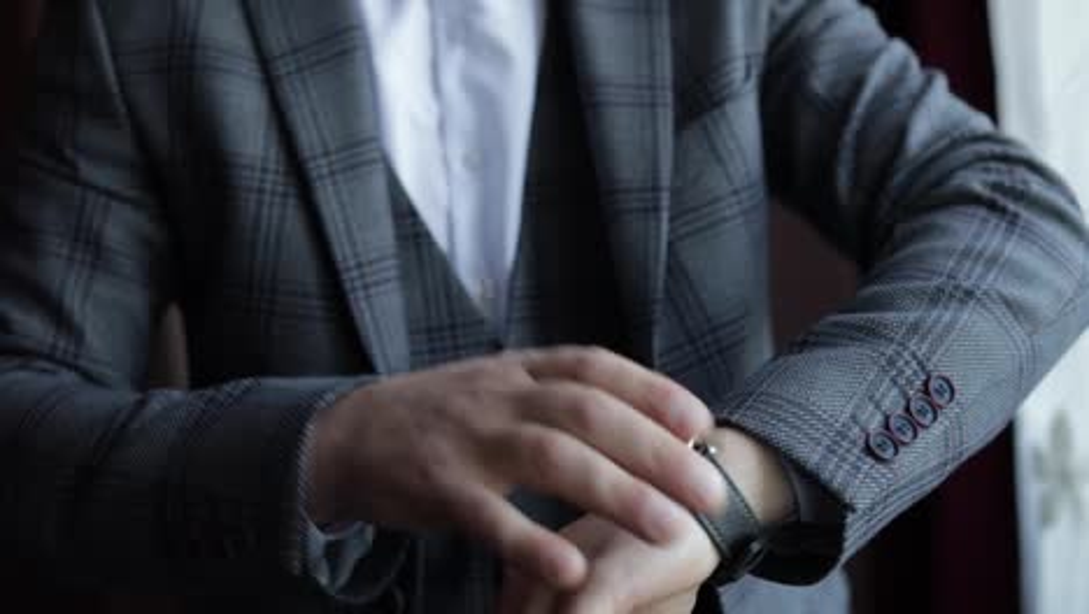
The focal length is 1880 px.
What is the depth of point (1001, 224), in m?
0.939
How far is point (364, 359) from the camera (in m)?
1.026
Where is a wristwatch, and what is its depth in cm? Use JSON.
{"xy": [731, 526], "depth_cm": 83.7}
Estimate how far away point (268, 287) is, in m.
1.031
